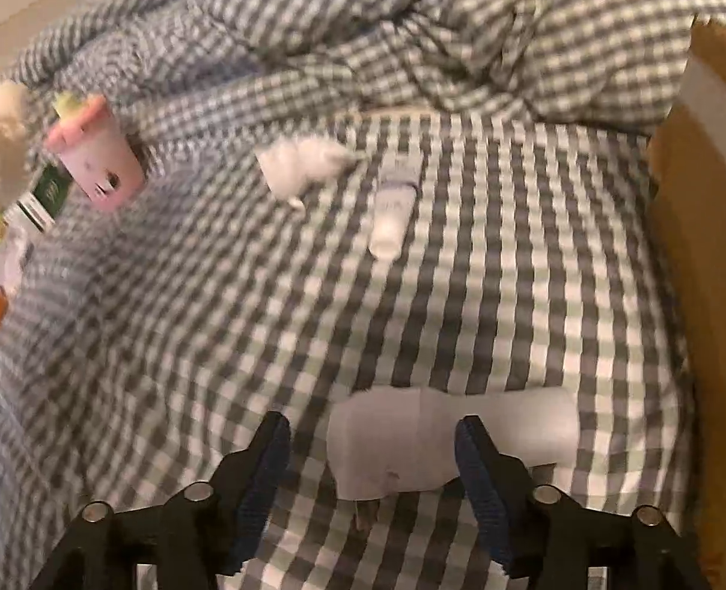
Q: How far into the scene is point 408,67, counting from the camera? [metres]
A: 0.309
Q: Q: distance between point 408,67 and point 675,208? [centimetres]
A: 26.8
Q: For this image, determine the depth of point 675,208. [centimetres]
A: 14.4
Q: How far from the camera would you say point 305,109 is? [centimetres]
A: 35.4
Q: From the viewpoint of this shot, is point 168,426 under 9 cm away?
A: no
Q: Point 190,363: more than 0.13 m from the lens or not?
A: yes
